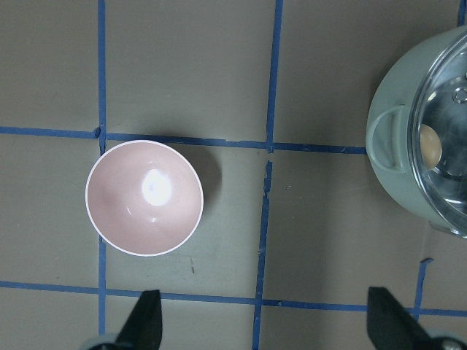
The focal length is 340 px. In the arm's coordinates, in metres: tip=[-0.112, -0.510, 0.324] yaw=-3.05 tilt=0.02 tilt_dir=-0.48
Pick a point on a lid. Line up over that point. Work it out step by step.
Lid: pixel (438, 116)
Going straight down, the gripper lands at: (249, 192)
Offset right in the image ≈ 0.245 m
Offset up in the image ≈ 0.100 m
Image right, in the arm's axes = (cos(yaw), sin(yaw)) = (cos(-3.05), sin(-3.05)) = (-0.996, -0.091)
Image up, in the arm's axes = (-sin(yaw), cos(yaw)) = (0.091, -0.996)
Move = offset right · image right + offset up · image up = 0.245 · (-0.996, -0.091) + 0.100 · (0.091, -0.996) = (-0.235, -0.122) m
Goal = tip + move = (-0.112, -0.510) + (-0.235, -0.122) = (-0.347, -0.632) m
Distance to move = √((-0.235)² + (-0.122)²) = 0.265 m
Lined up to begin with (within 0.02 m)? 0.265 ≥ 0.02, so no
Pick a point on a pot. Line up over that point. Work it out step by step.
Pot: pixel (417, 114)
Going straight down, the gripper lands at: (249, 192)
Offset right in the image ≈ 0.168 m
Offset up in the image ≈ 0.096 m
Image right, in the arm's axes = (cos(yaw), sin(yaw)) = (cos(-3.05), sin(-3.05)) = (-0.996, -0.091)
Image up, in the arm's axes = (-sin(yaw), cos(yaw)) = (0.091, -0.996)
Move = offset right · image right + offset up · image up = 0.168 · (-0.996, -0.091) + 0.096 · (0.091, -0.996) = (-0.159, -0.111) m
Goal = tip + move = (-0.112, -0.510) + (-0.159, -0.111) = (-0.271, -0.621) m
Distance to move = √((-0.159)² + (-0.111)²) = 0.194 m
Lined up to begin with (within 0.02 m)? 0.194 ≥ 0.02, so no
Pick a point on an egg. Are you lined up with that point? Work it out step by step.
Egg: pixel (430, 142)
Going straight down, the gripper lands at: (249, 192)
Offset right in the image ≈ 0.213 m
Offset up in the image ≈ 0.067 m
Image right, in the arm's axes = (cos(yaw), sin(yaw)) = (cos(-3.05), sin(-3.05)) = (-0.996, -0.091)
Image up, in the arm's axes = (-sin(yaw), cos(yaw)) = (0.091, -0.996)
Move = offset right · image right + offset up · image up = 0.213 · (-0.996, -0.091) + 0.067 · (0.091, -0.996) = (-0.206, -0.086) m
Goal = tip + move = (-0.112, -0.510) + (-0.206, -0.086) = (-0.318, -0.596) m
Distance to move = √((-0.206)² + (-0.086)²) = 0.223 m
Lined up (within 0.02 m)? 0.223 ≥ 0.02, so no
